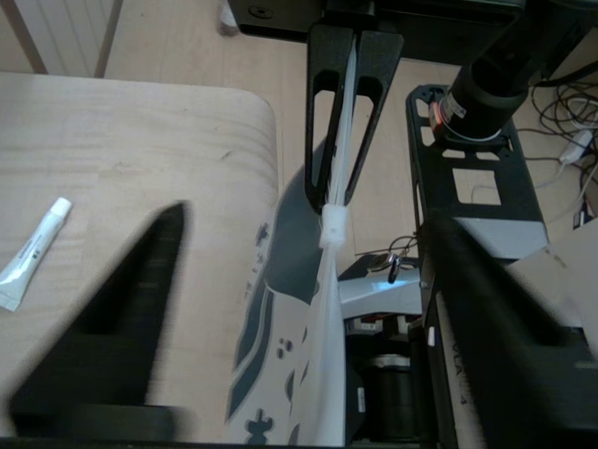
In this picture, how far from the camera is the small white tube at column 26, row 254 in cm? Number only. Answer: 23.3
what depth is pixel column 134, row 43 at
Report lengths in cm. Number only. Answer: 138.3
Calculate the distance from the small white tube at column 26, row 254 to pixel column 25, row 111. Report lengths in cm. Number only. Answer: 12.3
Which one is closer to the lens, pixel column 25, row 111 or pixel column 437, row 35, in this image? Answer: pixel column 437, row 35
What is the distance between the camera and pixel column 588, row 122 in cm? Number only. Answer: 153.9
